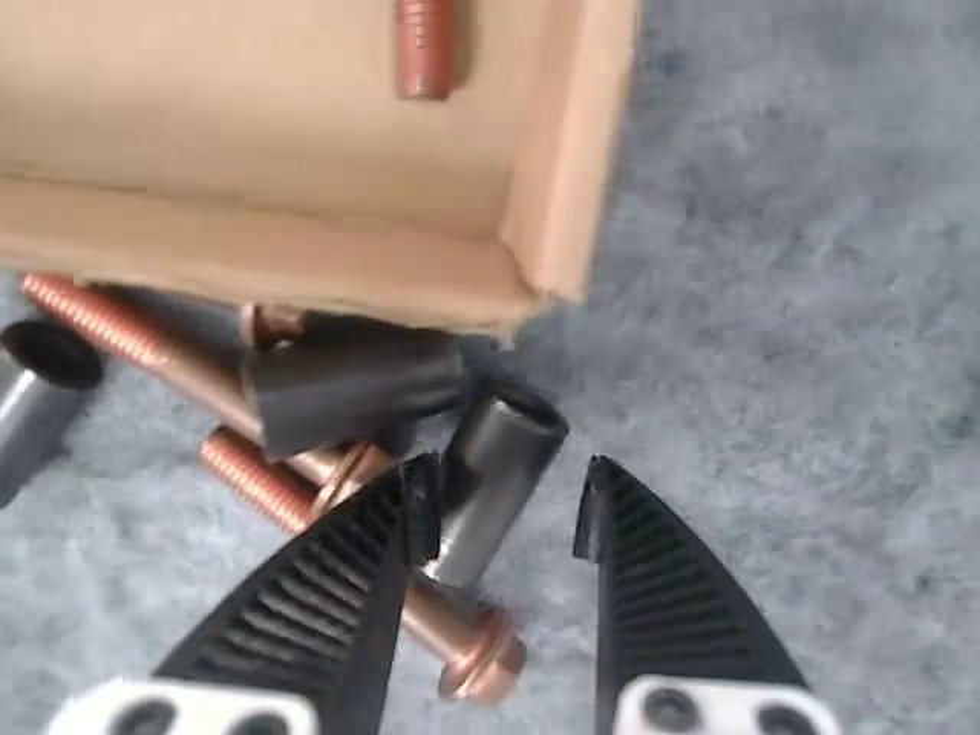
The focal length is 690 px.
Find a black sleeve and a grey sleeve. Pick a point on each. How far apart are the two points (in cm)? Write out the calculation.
Black sleeve: pixel (357, 394), depth ≈ 11.5 cm
Grey sleeve: pixel (493, 455), depth ≈ 11.9 cm
Offset across the image ≈ 2.5 cm
Depth offset = 11.9 − 11.5 = 0.4 cm
Straight-line distance = √(offset across the image² + depth offset²) = √(2.5² + 0.4²) = 2.5 cm
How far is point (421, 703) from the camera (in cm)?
15.2
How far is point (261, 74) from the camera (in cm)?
11.7
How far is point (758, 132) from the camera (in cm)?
11.8
